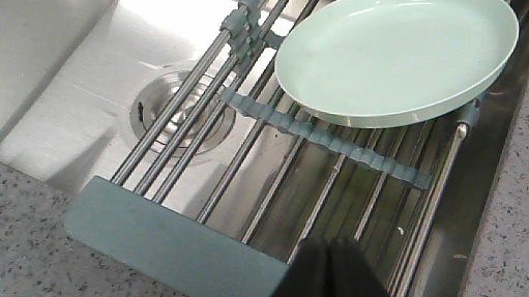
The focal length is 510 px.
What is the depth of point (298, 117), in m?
0.42
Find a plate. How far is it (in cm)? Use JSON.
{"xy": [399, 54], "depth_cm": 41.3}
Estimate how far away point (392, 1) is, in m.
0.45
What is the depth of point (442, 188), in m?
0.32
